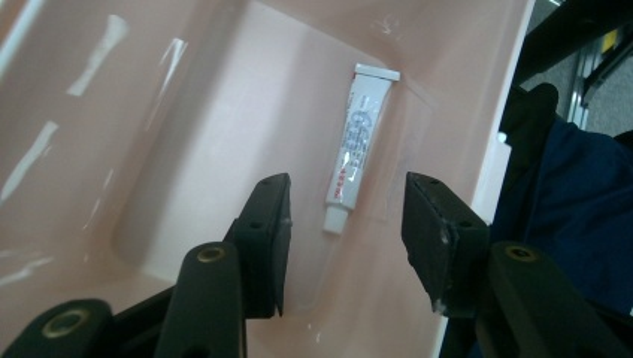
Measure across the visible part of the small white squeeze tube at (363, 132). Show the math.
Actual size ~ 12.4 cm
Edge pixels: (342, 230), (378, 67)
Apparent size = sqrt((378 - 342)**2 + (230 - 67)**2) = 167 px
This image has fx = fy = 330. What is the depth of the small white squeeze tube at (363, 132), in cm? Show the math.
Distance = focal length * actual size / apparent size = 330 * 12.4 / 167 = 24.5 cm
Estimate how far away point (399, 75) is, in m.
0.244
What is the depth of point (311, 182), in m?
0.235
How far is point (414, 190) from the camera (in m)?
0.094
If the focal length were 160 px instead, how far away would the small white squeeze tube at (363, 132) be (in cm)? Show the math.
Distance = focal length * actual size / apparent size = 160 * 12.4 / 167 = 11.9 cm
